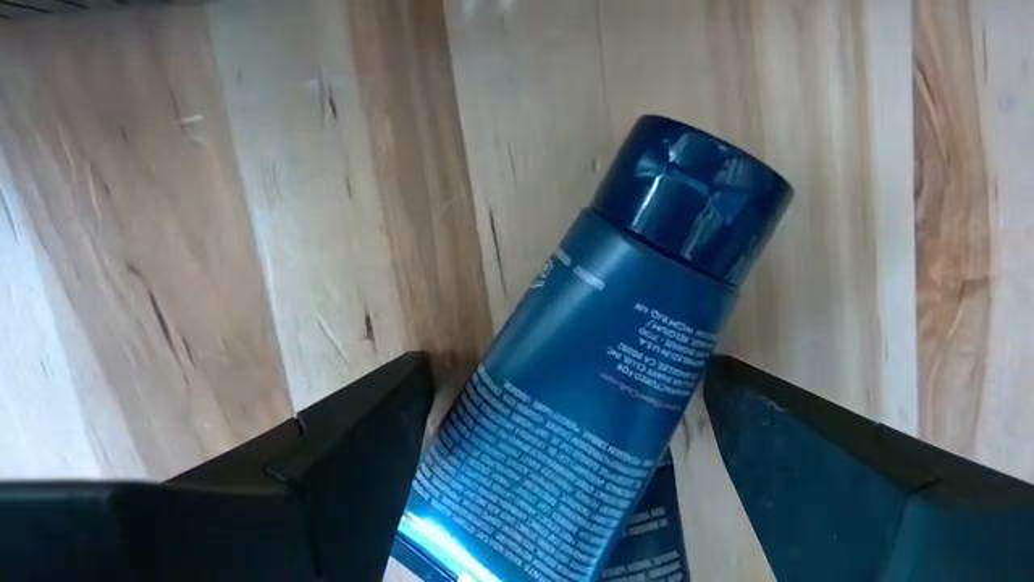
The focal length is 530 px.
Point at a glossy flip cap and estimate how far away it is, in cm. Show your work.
Pixel: (690, 194)
Opposite edges: (618, 155), (768, 237)
Span in the image = sqrt((768 - 618)^2 + (237 - 155)^2) = 171 px
Physical span: about 2.8 cm
Depth = focal length * physical span / span in the image = 530 * 2.8 / 171 = 8.7 cm
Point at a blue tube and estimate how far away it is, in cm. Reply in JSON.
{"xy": [537, 506], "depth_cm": 8.8}
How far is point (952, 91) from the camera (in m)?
0.099
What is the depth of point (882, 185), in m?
0.102
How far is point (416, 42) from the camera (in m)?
0.094
